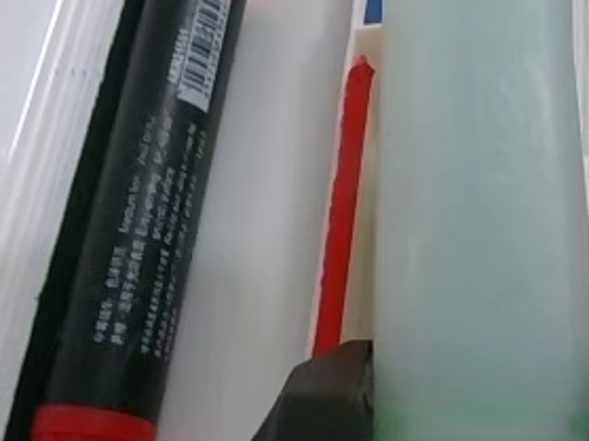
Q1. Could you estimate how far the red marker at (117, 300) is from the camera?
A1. 135 mm.

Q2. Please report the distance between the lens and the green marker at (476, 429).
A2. 82 mm.

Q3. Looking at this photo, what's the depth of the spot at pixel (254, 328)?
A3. 142 mm.

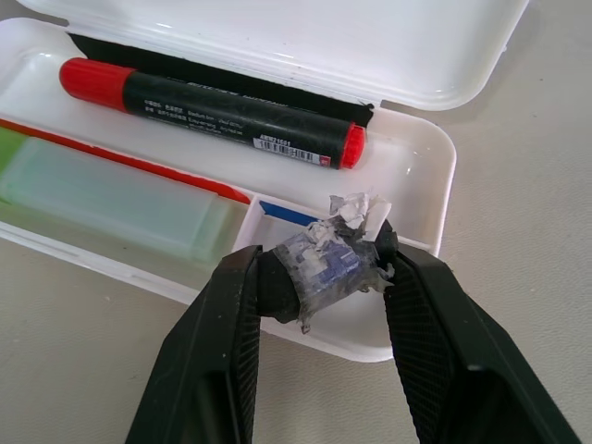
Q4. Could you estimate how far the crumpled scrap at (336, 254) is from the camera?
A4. 84 mm.

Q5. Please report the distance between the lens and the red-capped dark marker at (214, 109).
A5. 137 mm.

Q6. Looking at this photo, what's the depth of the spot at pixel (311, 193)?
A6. 138 mm.

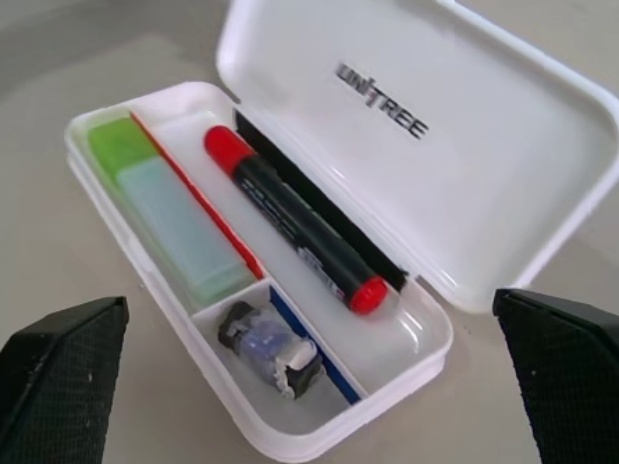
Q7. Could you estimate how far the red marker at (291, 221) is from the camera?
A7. 238 mm.

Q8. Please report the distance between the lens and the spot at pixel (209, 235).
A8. 234 mm.

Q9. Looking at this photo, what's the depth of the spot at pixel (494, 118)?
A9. 203 mm.

